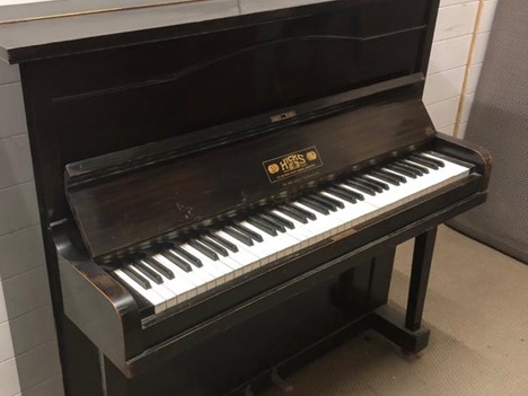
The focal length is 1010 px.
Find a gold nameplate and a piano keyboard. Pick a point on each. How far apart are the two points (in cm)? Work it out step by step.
Gold nameplate: pixel (292, 164), depth ≈ 270.3 cm
Piano keyboard: pixel (283, 230), depth ≈ 255.3 cm
Offset in the image plane ≈ 18.0 cm
Depth offset = 270.3 - 255.3 = 15.0 cm
Straight-line distance = √(offset in the image plane² + depth offset²) = √(18.0² + 15.0²) = 23.4 cm
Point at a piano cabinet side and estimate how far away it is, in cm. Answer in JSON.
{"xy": [22, 249], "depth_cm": 266.9}
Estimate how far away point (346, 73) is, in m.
2.888
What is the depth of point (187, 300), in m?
2.333
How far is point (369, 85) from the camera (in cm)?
295.8
